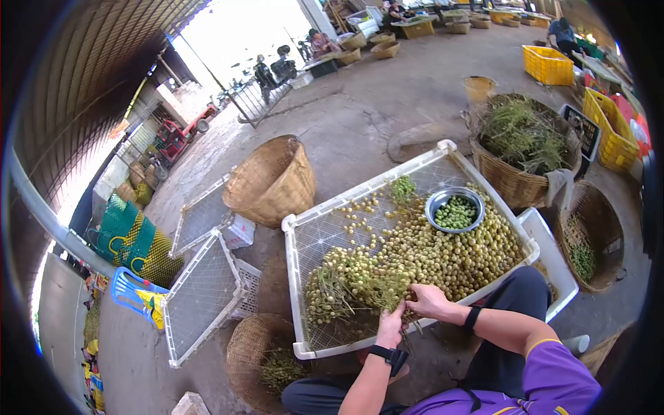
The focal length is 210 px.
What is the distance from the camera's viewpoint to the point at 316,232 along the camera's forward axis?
0.882m

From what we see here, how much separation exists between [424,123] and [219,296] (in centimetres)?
176.5

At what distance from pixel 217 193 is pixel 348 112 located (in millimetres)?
1536

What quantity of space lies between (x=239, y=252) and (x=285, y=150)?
0.872 metres

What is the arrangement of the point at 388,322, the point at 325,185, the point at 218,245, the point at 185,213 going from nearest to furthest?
the point at 388,322
the point at 218,245
the point at 325,185
the point at 185,213

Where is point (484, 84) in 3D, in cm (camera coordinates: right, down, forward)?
(112.0, -89.6, 108.1)

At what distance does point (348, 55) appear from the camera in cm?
282.2

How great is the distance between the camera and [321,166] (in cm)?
170.6

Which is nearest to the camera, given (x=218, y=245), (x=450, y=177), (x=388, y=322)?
(x=388, y=322)

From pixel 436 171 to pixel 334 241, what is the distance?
0.499 m

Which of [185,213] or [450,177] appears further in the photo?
[185,213]

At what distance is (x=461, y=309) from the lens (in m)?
0.345

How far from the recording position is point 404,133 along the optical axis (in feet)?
4.649

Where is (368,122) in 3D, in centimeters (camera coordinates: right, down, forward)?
(32.9, -75.0, 180.4)

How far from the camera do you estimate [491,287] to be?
403 millimetres

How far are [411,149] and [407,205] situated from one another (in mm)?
715

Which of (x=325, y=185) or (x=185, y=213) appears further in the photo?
(x=185, y=213)

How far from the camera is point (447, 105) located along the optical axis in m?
1.474

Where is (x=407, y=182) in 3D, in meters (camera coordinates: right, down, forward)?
(0.293, -0.089, 0.794)

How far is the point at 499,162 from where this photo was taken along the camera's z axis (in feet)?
1.809

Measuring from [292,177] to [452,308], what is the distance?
941 millimetres

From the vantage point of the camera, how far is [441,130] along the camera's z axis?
1286 mm
